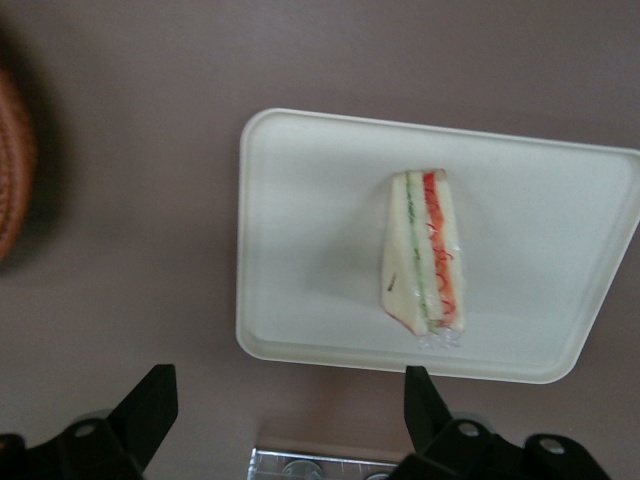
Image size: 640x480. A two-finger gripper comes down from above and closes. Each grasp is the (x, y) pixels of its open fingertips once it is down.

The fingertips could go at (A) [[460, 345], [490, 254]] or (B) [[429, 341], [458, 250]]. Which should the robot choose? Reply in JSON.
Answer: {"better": "B", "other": "slips"}

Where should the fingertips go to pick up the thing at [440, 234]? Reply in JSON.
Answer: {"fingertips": [[383, 315], [475, 313]]}

